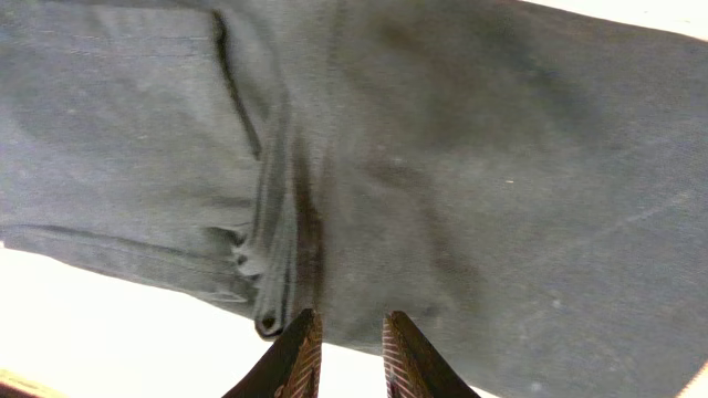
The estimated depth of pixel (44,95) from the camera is seventeen centimetres.
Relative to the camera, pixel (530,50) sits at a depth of fourteen centimetres.
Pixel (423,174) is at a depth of fifteen centimetres.
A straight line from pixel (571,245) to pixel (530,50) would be nine centimetres long.
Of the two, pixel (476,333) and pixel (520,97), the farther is pixel (476,333).
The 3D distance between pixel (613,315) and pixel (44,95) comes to twenty-nine centimetres.
